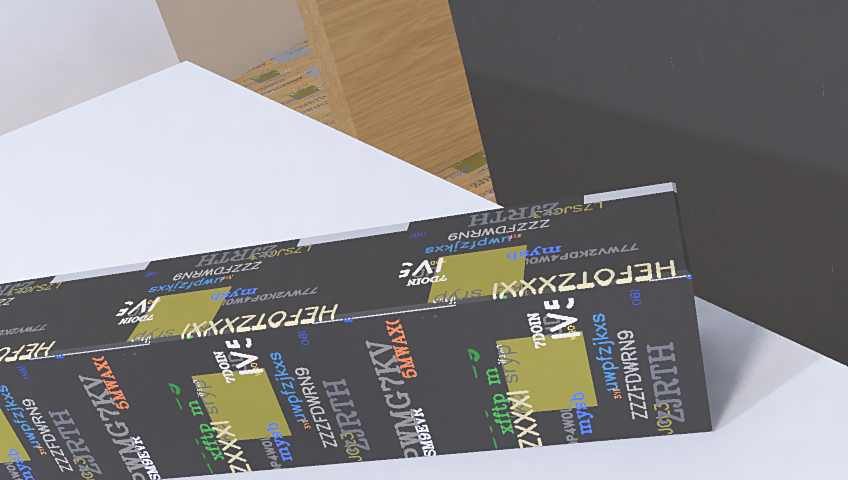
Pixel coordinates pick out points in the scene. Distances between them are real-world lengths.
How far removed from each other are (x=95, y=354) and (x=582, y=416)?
11.2 centimetres

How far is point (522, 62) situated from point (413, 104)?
5.345ft

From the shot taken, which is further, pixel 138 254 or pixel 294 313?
pixel 138 254

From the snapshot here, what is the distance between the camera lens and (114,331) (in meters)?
0.222

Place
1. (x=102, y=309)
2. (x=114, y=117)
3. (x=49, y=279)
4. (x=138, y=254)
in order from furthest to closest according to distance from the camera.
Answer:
(x=114, y=117), (x=138, y=254), (x=49, y=279), (x=102, y=309)

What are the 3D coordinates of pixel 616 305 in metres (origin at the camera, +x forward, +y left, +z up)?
(0.191, -0.039, -0.013)

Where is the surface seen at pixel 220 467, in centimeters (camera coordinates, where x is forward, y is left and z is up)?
(23.2, 5.0, -5.6)

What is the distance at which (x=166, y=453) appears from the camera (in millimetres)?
232

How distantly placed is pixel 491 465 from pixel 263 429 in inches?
2.14

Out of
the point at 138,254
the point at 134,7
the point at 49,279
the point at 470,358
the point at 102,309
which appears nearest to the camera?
the point at 470,358

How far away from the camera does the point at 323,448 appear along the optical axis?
8.81 inches

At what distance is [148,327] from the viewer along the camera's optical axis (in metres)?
0.220

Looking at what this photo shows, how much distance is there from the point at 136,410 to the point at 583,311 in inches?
4.31

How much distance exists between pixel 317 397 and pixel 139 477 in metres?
0.057

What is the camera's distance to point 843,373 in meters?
0.211

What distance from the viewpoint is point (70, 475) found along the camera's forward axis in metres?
0.242

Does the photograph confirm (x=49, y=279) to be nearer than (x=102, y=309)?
No

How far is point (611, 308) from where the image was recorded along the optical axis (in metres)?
0.192

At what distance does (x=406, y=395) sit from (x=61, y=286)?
0.336 feet

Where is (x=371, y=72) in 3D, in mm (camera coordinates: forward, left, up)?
(2175, 120, 384)

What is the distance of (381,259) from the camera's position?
0.722ft

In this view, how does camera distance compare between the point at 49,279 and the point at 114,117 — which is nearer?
the point at 49,279

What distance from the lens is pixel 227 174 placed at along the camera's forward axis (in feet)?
1.339
